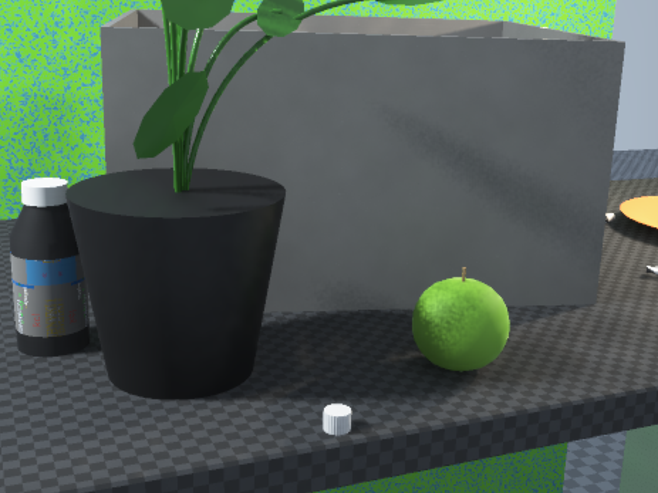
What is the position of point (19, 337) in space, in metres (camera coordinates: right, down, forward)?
(-0.216, 0.063, 0.649)

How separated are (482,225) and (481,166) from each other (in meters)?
0.048

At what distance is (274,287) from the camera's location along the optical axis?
0.732 meters

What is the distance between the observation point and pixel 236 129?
691 mm

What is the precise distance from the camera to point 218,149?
694 millimetres

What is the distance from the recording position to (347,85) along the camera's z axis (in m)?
0.692

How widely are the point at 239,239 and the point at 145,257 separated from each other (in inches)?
2.20

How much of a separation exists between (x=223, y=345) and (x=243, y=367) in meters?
0.031

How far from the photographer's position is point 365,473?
54.7cm

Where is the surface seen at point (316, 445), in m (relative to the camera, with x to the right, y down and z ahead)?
(-0.007, 0.115, 0.532)

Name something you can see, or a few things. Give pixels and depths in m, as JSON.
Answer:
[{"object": "cap", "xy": [337, 419], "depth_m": 0.541}]

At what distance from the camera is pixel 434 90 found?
702 millimetres

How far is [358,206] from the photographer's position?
72.1cm

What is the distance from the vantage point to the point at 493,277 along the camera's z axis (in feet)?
2.473

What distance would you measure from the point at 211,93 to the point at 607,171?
32.5 centimetres
